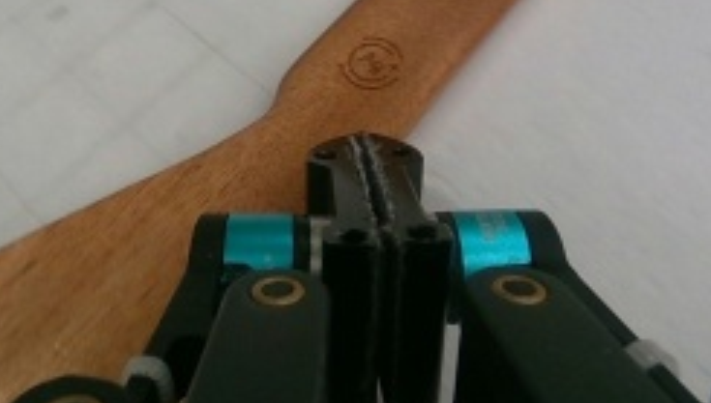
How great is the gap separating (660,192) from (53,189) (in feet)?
0.366

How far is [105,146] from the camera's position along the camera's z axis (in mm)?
118

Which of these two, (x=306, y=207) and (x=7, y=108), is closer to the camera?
(x=306, y=207)

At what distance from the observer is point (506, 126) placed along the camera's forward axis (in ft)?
0.405

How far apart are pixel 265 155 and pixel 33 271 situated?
0.126 ft

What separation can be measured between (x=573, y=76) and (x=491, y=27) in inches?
0.74

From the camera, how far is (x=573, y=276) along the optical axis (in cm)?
7.9

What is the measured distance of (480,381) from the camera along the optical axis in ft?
0.221

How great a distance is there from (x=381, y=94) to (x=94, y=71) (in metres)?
0.059

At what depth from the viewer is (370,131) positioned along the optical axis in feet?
0.339

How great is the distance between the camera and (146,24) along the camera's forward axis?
0.129 metres

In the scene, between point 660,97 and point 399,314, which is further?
point 660,97

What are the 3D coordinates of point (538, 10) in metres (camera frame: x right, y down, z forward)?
(0.038, -0.040, 0.135)

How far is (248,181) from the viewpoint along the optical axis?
9.6 cm

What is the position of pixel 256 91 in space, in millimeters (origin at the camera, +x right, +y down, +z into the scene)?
(-20, -22, 124)

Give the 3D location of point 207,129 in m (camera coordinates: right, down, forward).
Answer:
(-0.029, -0.014, 0.120)

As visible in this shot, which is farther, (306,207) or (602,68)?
(602,68)

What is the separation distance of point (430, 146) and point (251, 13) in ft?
0.158

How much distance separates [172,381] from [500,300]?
3.5 cm

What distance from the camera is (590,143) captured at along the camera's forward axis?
0.123 m

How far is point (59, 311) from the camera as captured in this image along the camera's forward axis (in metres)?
0.087
